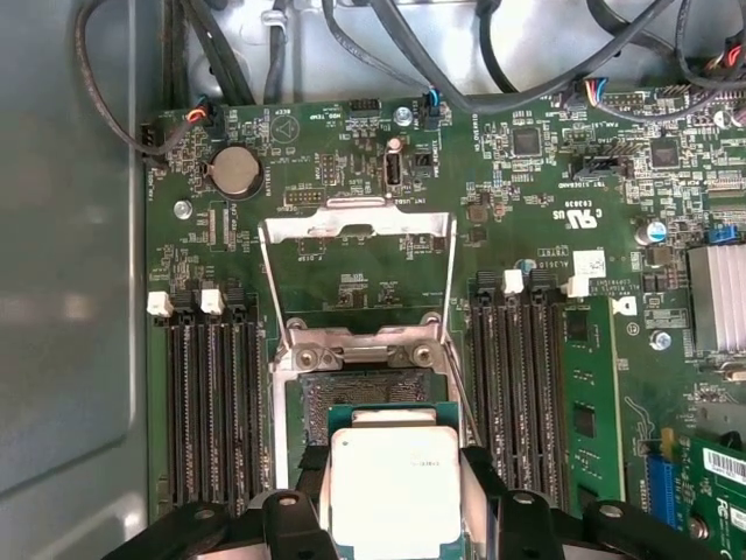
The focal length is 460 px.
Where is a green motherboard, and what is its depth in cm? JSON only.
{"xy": [584, 361], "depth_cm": 16.8}
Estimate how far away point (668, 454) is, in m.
0.175
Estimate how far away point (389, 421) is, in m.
0.156
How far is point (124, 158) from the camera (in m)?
0.185
